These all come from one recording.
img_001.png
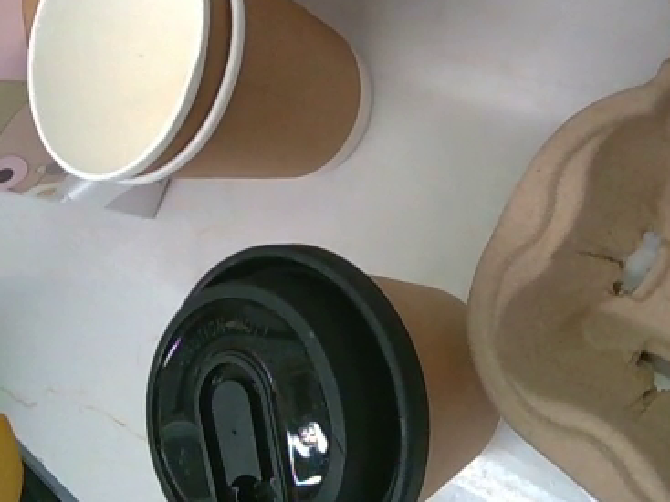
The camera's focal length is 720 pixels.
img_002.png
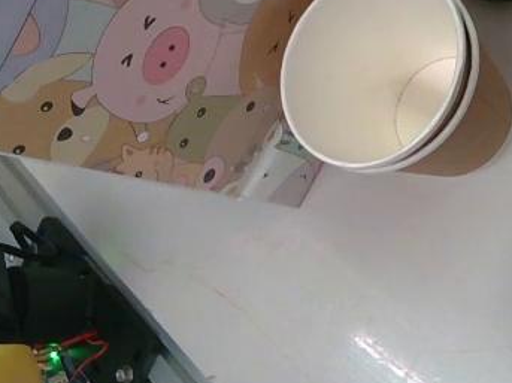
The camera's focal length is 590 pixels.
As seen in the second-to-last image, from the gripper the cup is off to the left.
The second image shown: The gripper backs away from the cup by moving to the left.
